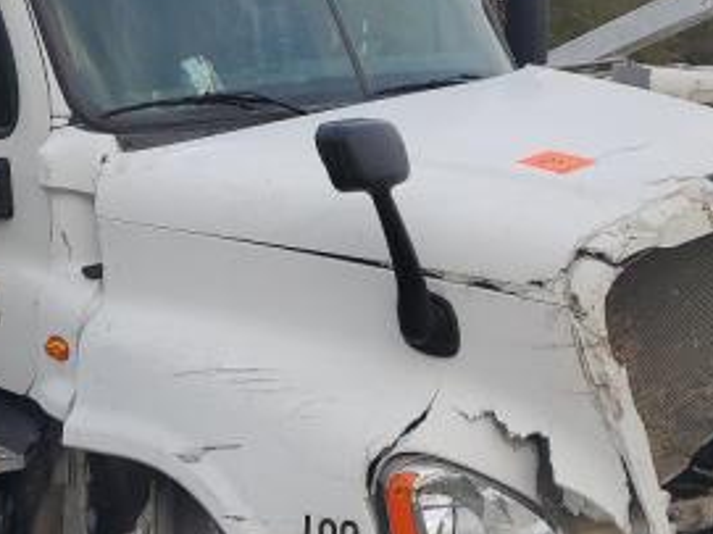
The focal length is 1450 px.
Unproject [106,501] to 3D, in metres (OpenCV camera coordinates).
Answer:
(-0.79, 0.74, 4.53)

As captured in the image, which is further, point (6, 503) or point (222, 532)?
point (6, 503)

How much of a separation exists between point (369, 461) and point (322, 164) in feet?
2.52

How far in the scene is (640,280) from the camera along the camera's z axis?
3.64 m

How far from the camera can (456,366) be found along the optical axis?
3439 mm

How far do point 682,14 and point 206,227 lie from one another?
6.79m

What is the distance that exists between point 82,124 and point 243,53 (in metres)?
0.56

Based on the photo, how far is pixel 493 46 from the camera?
519 centimetres

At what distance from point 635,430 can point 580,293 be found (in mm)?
357

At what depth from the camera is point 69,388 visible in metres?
4.32

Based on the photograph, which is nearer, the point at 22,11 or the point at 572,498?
the point at 572,498

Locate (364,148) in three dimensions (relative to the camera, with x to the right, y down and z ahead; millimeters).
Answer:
(17, -267, 3258)

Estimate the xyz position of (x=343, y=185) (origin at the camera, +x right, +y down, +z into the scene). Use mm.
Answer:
(-31, -187, 3316)

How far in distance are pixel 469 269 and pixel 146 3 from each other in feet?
5.31

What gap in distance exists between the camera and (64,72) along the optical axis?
4312 mm

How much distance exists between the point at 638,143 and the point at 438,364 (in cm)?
89

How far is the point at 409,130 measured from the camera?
404 cm

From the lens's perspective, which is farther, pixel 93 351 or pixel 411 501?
pixel 93 351

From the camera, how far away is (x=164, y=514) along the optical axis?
398 centimetres

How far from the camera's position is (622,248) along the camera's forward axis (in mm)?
3271

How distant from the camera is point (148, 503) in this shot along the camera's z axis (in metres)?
4.07
